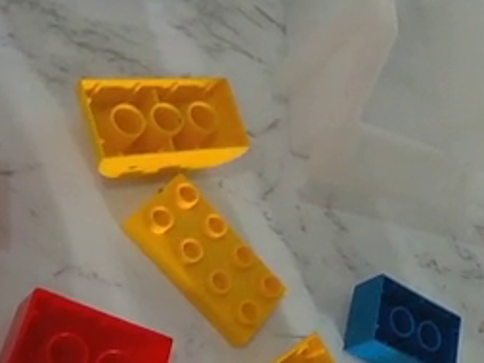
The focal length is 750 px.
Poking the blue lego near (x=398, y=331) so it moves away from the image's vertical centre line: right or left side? left
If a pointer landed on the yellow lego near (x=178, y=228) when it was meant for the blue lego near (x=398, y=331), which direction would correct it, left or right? right
